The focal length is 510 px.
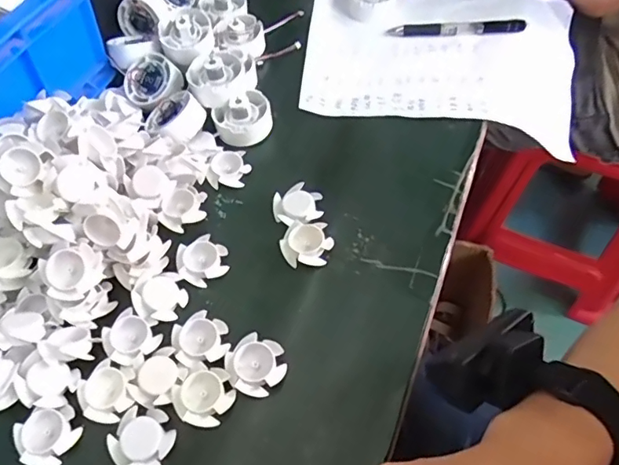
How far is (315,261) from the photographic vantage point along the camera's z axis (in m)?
0.40

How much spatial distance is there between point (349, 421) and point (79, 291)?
8.02 inches

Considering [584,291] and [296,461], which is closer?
[296,461]

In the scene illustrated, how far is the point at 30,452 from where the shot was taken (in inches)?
12.54

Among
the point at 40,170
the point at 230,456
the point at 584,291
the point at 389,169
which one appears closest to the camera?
the point at 230,456

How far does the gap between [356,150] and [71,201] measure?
24.6cm

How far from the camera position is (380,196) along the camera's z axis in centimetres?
44.4

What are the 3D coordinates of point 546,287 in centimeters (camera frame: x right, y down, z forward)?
(50.4, 11.8, 113.8)

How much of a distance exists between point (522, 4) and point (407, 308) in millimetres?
412

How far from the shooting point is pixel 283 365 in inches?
14.06

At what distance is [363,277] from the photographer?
401 millimetres

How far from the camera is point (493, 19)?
1.863ft

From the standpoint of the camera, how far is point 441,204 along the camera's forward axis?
0.44 m

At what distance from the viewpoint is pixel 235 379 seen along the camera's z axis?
348 millimetres

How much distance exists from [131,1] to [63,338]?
36.3 centimetres

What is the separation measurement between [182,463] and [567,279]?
99.2 cm

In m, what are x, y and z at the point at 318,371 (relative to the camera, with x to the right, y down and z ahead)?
(0.006, 0.097, 0.359)

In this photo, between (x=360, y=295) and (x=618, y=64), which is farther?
(x=618, y=64)

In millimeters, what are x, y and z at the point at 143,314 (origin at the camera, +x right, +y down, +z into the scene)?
(-122, 61, 369)

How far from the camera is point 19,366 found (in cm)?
33.7

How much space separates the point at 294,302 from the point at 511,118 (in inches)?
10.82

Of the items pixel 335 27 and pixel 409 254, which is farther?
pixel 335 27

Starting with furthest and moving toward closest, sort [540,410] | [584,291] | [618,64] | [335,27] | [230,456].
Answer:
[584,291], [618,64], [335,27], [230,456], [540,410]
